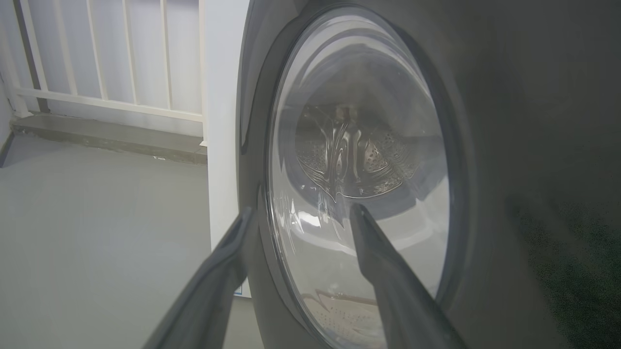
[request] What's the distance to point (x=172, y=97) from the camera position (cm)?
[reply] 116.5 cm
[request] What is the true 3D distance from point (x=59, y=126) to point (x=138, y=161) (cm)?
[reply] 51.4 cm
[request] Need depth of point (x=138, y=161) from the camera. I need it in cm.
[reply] 111.7 cm
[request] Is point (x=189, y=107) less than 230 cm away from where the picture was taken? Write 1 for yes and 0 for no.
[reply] 1
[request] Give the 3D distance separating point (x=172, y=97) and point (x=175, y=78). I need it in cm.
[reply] 9.5 cm
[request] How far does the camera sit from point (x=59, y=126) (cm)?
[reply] 117.5 cm
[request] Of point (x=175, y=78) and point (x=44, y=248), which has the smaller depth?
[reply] point (x=44, y=248)
